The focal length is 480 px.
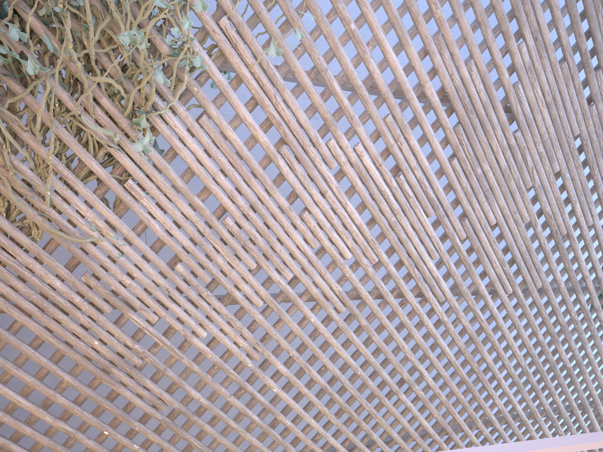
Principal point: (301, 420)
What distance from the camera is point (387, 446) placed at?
8.40 feet

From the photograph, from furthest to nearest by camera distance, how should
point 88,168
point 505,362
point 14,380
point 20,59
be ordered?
point 14,380
point 505,362
point 88,168
point 20,59

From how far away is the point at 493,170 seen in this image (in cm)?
209

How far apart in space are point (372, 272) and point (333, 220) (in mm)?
283

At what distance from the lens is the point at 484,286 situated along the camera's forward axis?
232 centimetres

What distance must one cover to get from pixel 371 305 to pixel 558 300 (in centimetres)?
271

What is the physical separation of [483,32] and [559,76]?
44cm

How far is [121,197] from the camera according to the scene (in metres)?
1.55

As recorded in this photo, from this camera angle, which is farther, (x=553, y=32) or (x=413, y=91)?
(x=553, y=32)

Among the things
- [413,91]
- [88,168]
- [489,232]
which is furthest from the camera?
[489,232]

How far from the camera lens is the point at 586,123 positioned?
220 centimetres

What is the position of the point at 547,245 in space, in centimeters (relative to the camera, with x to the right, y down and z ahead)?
(121, -86, 238)

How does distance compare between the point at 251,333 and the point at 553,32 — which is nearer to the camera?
the point at 251,333

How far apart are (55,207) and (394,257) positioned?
7.92 feet

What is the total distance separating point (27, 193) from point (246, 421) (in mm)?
2274

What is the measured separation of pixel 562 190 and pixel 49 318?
2373 millimetres

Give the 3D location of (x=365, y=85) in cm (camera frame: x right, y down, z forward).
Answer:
(24, -123, 178)

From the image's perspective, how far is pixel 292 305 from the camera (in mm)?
2021

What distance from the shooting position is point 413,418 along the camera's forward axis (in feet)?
8.40

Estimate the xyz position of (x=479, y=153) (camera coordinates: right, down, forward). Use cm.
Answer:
(74, -112, 203)

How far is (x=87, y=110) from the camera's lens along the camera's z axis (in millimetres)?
1435

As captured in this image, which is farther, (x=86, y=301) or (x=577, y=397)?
(x=577, y=397)

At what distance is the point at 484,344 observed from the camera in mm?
2551
